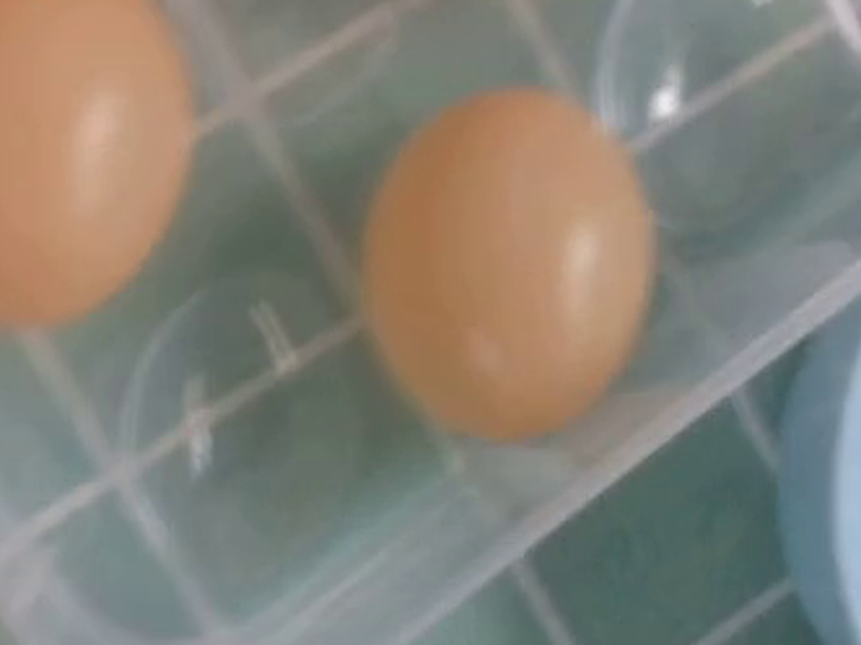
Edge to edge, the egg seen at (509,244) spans 43 millimeters.
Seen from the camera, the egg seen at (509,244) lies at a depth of 221 millimeters.
